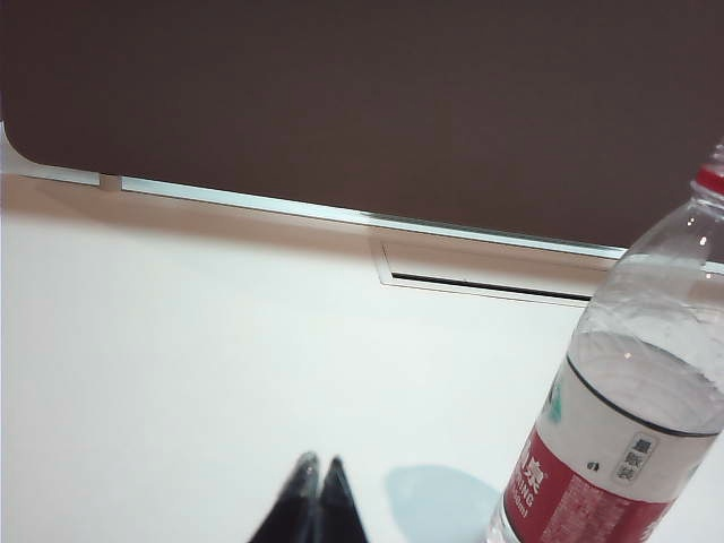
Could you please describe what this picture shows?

A clear plastic bottle with a red and white label stands on a white surface, with a dark panel behind it and the dark tips of a gripper at the bottom edge.

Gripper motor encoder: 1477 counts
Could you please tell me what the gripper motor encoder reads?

The gripper motor encoder reads 1477 counts.

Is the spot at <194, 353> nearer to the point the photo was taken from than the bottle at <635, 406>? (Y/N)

N

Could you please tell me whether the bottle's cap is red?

Yes, the bottle's cap is red.

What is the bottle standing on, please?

On a white surface.

